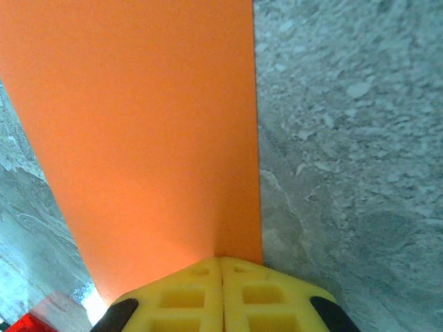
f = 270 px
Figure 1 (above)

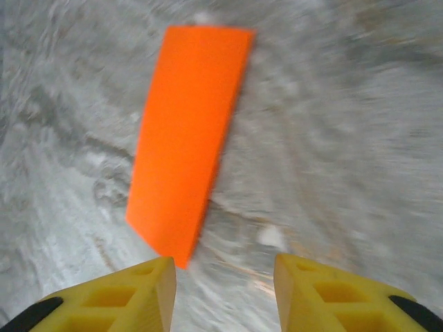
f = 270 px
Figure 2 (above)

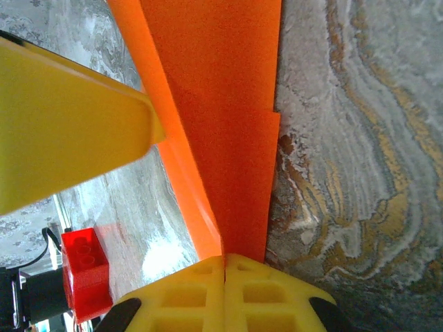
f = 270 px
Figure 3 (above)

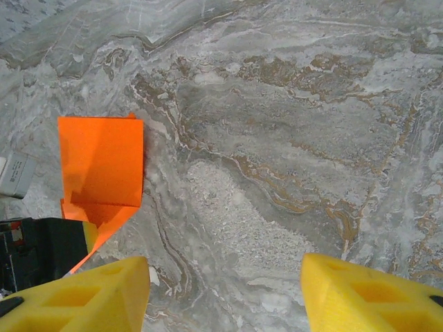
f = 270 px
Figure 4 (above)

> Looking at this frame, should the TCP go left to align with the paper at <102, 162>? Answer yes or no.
Yes.
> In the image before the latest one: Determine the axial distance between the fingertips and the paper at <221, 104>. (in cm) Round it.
1 cm more.
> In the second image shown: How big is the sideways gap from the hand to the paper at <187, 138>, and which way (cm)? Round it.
Around 3 cm to the left.
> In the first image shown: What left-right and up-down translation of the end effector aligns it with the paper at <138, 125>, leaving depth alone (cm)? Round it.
3 cm to the left and 5 cm up, then it's aligned.
